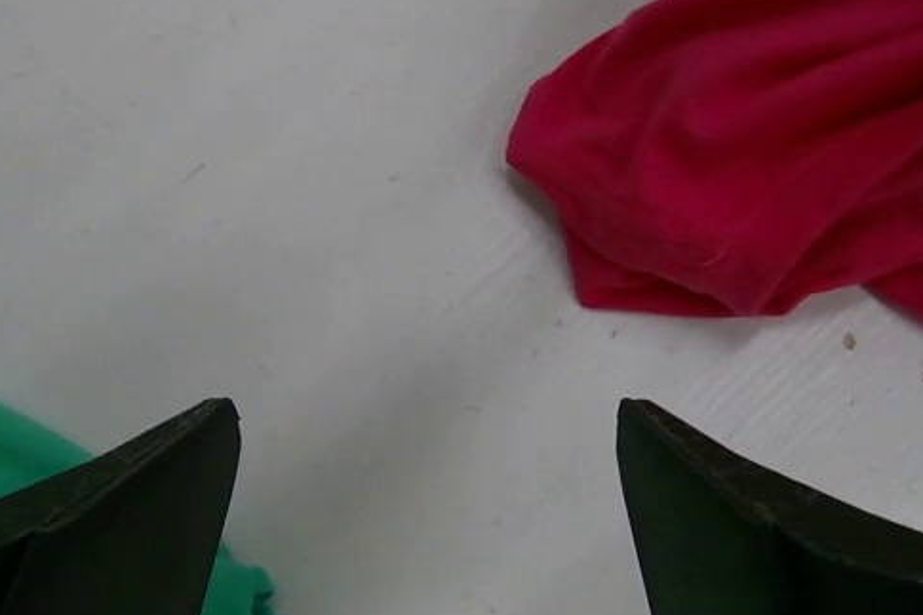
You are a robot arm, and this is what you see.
Operator: hmm, the cloth near (823, 115)... left of my hand or right? Reply in plain English.
Robot: In this image, the cloth near (823, 115) sits on the gripper's right.
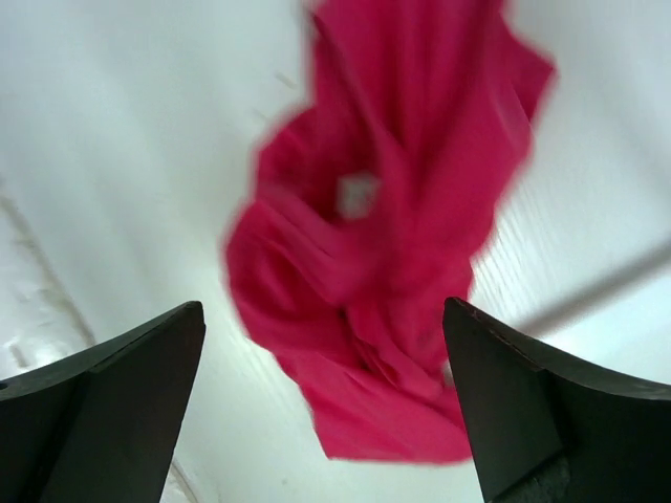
Operator: hmm, the fabric near (427, 89)... left of my hand or right? Reply in plain English.
Robot: In this image, the fabric near (427, 89) sits on the gripper's right.
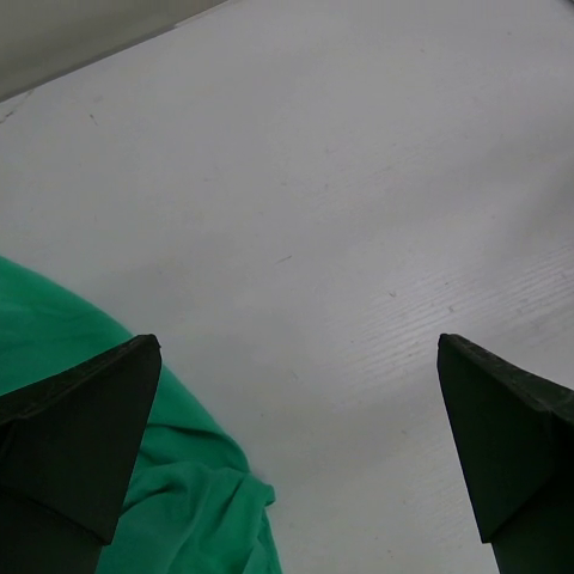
Operator: hmm, the green garment near (5, 329)... left of my hand or right? Reply in plain English.
Robot: In this image, the green garment near (5, 329) sits on the gripper's left.
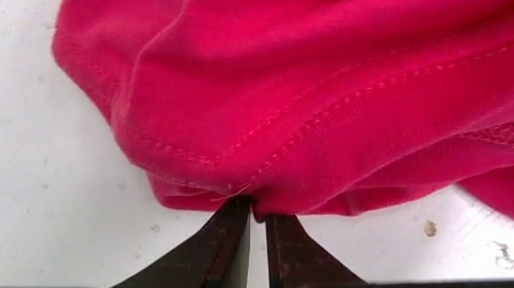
Operator: hmm, the fabric near (314, 33)... left of my hand or right? Reply in plain English.
Robot: In this image, the fabric near (314, 33) sits on the gripper's right.
